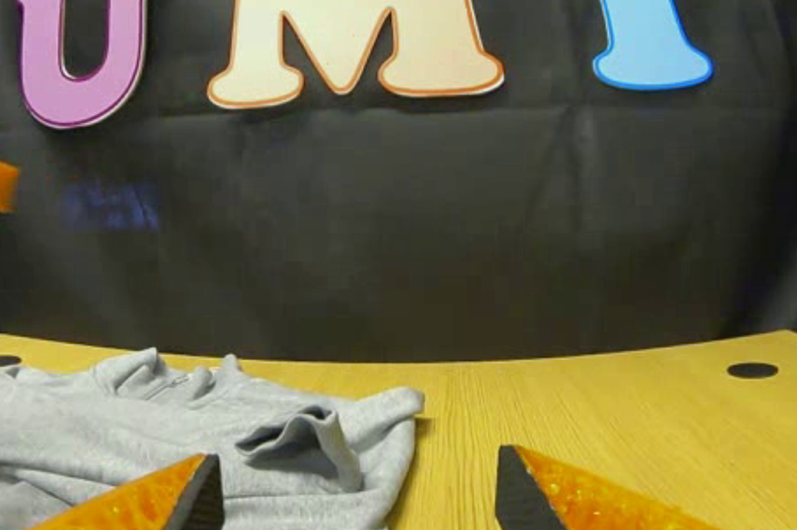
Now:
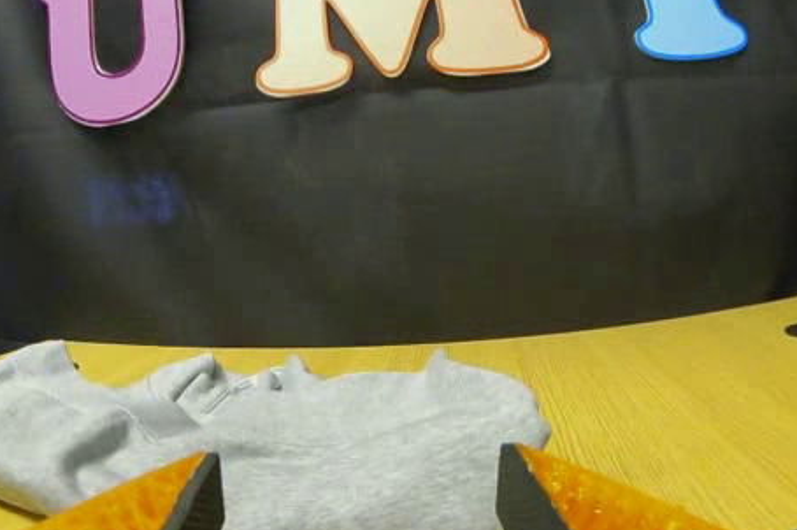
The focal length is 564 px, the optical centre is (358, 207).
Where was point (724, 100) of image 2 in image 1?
[682, 132]
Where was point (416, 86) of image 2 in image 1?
[366, 105]
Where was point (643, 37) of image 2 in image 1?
[601, 65]
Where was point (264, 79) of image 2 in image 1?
[216, 91]
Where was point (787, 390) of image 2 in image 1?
[716, 431]
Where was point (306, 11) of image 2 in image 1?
[263, 25]
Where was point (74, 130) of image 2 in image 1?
[38, 131]
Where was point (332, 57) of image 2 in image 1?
[284, 71]
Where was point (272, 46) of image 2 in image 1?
[227, 58]
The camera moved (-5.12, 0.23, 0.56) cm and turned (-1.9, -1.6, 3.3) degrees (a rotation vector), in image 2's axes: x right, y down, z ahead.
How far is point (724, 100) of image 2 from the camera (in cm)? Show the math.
Same point in image 1: (682, 132)
Lens distortion: too large to triangulate
Depth by eye ≈ 61.7 cm
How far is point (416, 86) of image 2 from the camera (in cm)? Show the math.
Same point in image 1: (366, 105)
Lens distortion: too large to triangulate
Depth by eye ≈ 66.6 cm
